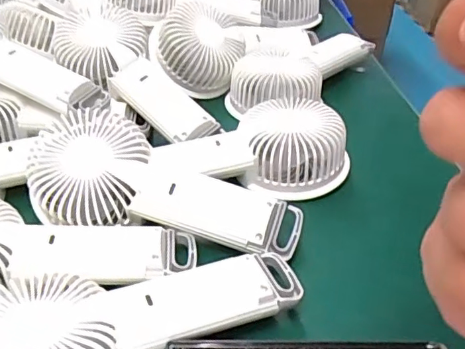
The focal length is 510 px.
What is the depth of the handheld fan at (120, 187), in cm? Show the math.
Edges: (26, 171), (303, 213)
True size ~ 18.2 cm
Size in pixels = sqrt((303 - 26)**2 + (213 - 171)**2) = 280 px
Distance = focal length * true size / size in pixels = 510 * 18.2 / 280 = 33.1 cm
